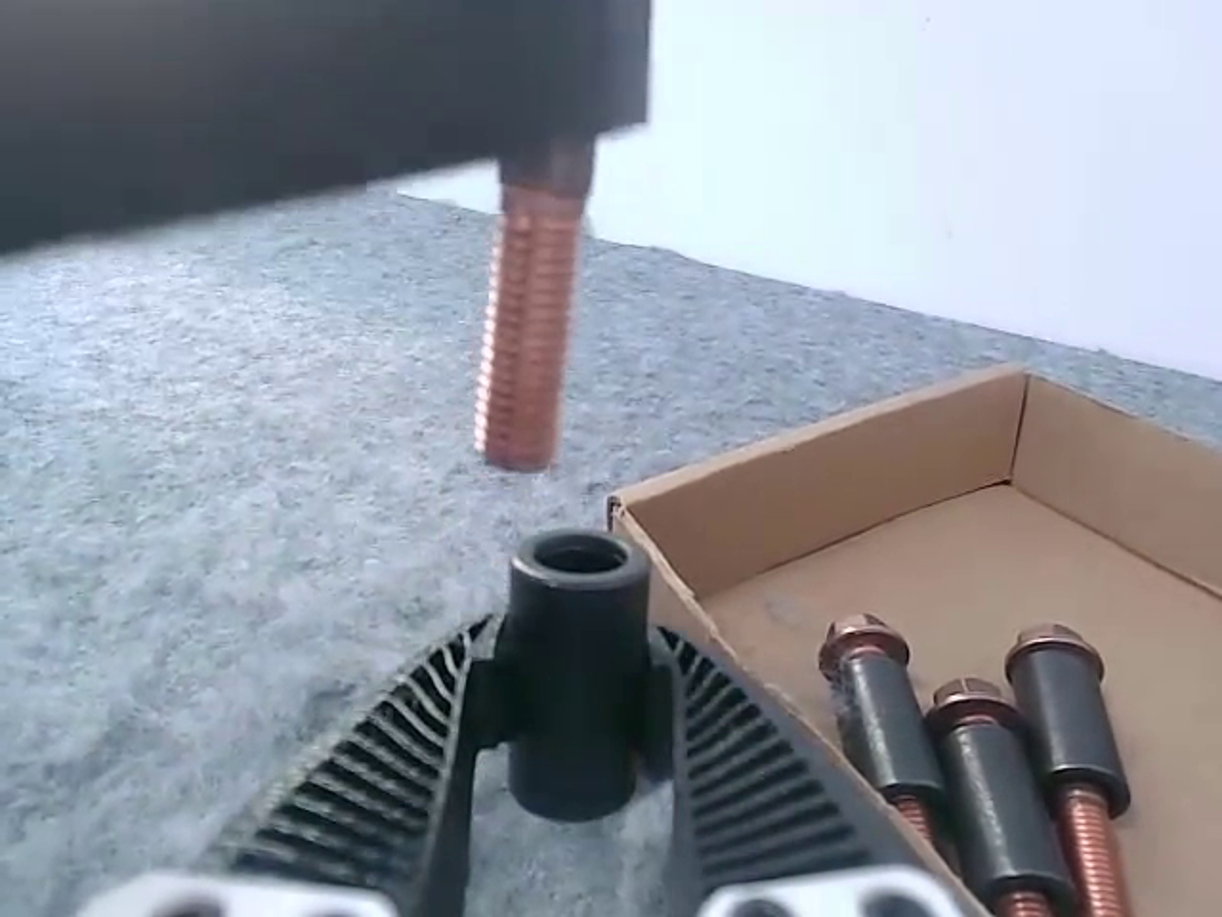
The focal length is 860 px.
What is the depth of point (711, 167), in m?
0.45
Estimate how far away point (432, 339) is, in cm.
38.1
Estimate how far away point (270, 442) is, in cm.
30.2
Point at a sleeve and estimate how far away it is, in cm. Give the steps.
Pixel: (573, 675)
Edge pixels: (572, 530), (572, 820)
Size in pixels = 820 - 530 = 290 px
Physical size ≈ 4.1 cm
Distance from the camera = focal length × physical size / size in pixels = 860 × 4.1 / 290 = 12.2 cm
